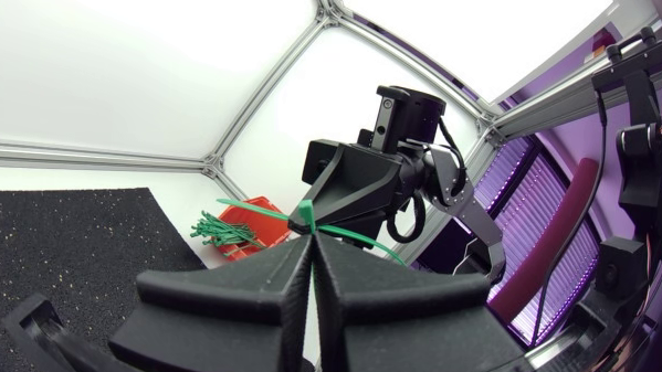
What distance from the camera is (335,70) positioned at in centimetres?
80.4

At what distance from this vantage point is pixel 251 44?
64.9 centimetres

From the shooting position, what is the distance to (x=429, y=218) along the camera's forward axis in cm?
73.6

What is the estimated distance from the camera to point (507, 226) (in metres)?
2.23

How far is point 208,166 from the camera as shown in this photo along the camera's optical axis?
2.743 ft

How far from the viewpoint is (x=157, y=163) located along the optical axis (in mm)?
603

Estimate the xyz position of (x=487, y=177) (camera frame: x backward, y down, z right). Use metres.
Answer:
(-2.240, -0.067, 1.633)

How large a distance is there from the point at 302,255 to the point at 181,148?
812 mm

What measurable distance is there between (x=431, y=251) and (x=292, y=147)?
1.36 metres

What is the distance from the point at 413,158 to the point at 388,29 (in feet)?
2.16

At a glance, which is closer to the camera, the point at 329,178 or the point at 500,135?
the point at 329,178

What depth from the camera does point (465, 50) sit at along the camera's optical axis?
1.718ft

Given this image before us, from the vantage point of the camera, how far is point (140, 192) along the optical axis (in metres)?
0.48

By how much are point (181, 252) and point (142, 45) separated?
0.46m

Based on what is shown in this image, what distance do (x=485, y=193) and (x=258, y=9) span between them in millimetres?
2542

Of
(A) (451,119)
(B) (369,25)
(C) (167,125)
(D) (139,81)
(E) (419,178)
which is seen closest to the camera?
(E) (419,178)

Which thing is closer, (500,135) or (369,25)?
(500,135)

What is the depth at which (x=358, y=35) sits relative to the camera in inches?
30.68

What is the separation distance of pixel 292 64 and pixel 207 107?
0.35 m

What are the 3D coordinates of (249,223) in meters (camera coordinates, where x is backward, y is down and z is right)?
(-0.740, 0.118, -0.251)

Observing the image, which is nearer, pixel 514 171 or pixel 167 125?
pixel 167 125

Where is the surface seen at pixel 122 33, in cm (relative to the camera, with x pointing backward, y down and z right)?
(-29.5, -30.0, -41.2)

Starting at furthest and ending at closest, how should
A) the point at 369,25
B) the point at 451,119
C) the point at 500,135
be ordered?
the point at 369,25 > the point at 451,119 > the point at 500,135
